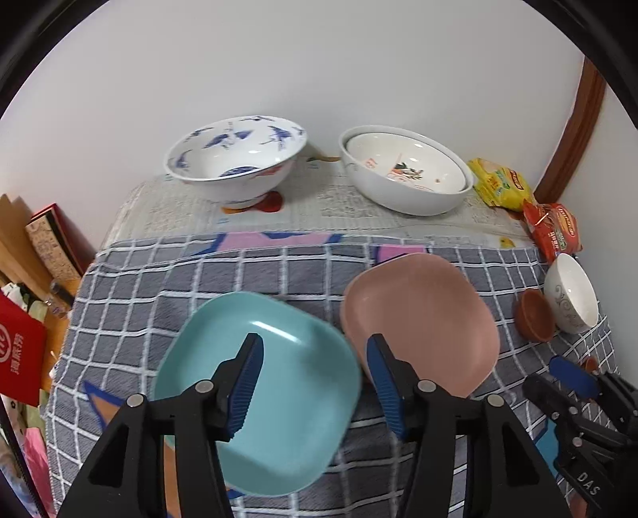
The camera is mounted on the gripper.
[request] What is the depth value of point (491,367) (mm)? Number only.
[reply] 167
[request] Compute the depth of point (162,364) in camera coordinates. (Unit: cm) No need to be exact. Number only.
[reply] 15
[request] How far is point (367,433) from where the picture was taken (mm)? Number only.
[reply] 156
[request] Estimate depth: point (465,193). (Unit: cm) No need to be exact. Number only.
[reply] 25
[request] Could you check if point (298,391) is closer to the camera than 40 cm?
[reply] Yes.
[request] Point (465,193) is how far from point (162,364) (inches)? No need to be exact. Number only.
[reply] 14
